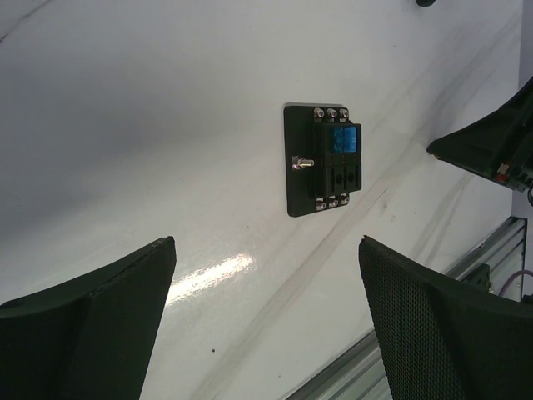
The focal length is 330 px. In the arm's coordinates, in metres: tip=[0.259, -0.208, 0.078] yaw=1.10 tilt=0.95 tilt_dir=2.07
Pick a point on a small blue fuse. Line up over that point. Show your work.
Small blue fuse: at (351, 132)
Spot straight below the gripper: (185, 216)
Error right in the picture ~ 0.124 m
Error up in the picture ~ 0.055 m
Picture right, in the arm's axes = (cos(yaw), sin(yaw)) = (cos(1.10), sin(1.10)) = (0.454, 0.891)
Picture up, in the arm's axes = (-sin(yaw), cos(yaw)) = (-0.891, 0.454)
Move = error right * picture right + error up * picture up = 0.124 * (0.454, 0.891) + 0.055 * (-0.891, 0.454) = (0.007, 0.135) m
Target = tip + move = (0.259, -0.208) + (0.007, 0.135) = (0.266, -0.073) m
Length of the move = sqrt(0.007**2 + 0.135**2) = 0.135 m
Lined up before moving (within 0.02 m)? 0.135 >= 0.02, so no
